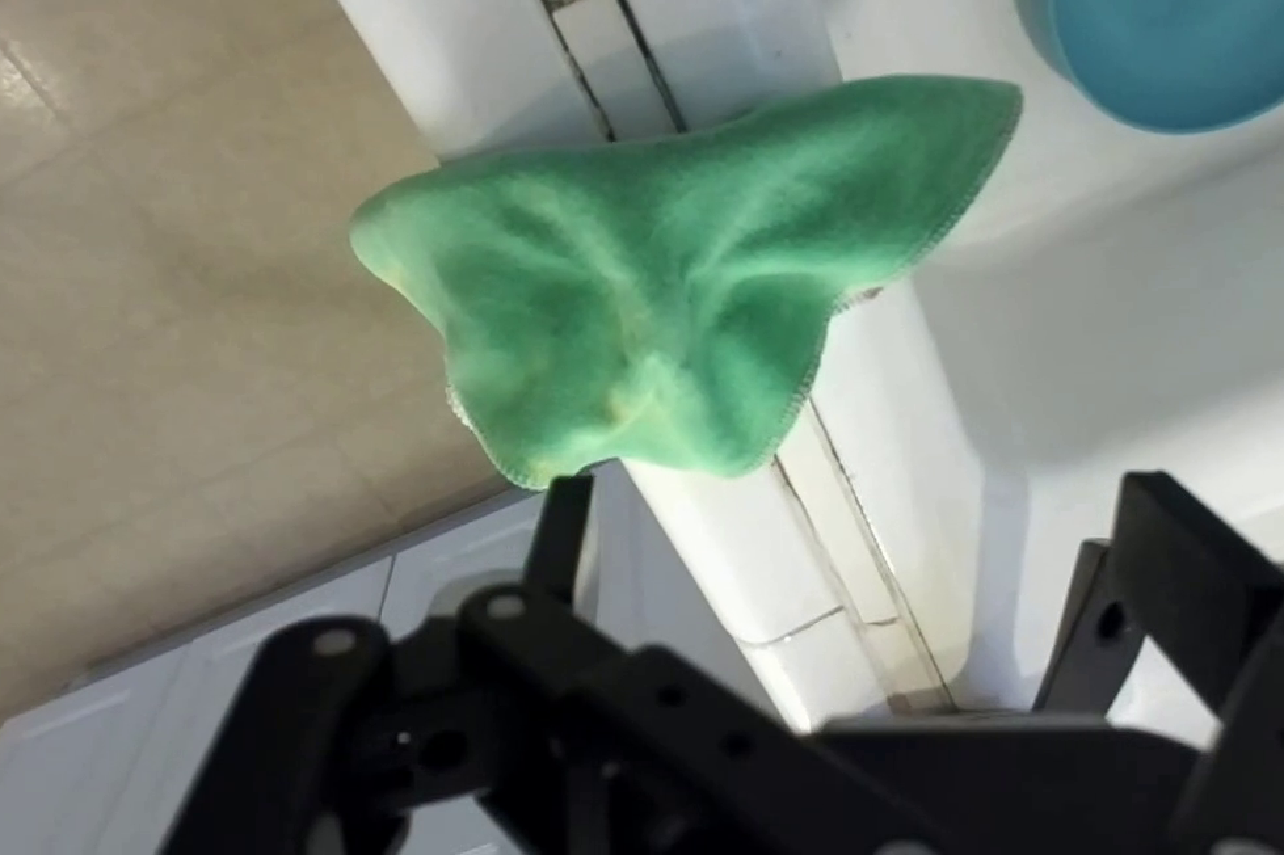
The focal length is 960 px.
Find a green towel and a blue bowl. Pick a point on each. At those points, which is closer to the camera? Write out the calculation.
Green towel: pixel (631, 273), depth ≈ 21.1 cm
Blue bowl: pixel (1191, 7), depth ≈ 40.2 cm
Depths: 21.1 < 40.2
Closer to the camera: green towel
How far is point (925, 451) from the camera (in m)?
0.290
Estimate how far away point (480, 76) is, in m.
0.218
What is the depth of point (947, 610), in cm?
32.5
